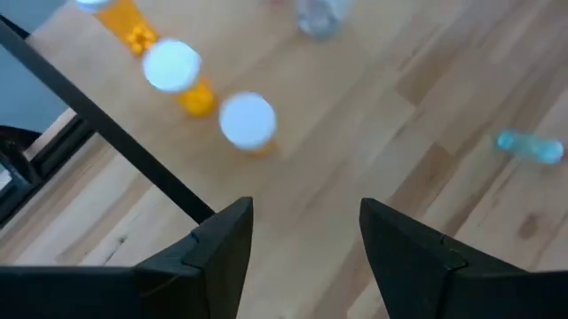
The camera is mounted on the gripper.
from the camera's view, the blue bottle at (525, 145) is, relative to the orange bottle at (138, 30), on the right.
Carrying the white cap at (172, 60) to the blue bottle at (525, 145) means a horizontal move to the right in the frame.
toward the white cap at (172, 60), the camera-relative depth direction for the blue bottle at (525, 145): closer
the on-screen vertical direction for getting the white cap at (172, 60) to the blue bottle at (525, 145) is down
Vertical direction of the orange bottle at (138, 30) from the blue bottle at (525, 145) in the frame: up
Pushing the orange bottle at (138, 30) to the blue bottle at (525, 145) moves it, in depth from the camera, farther
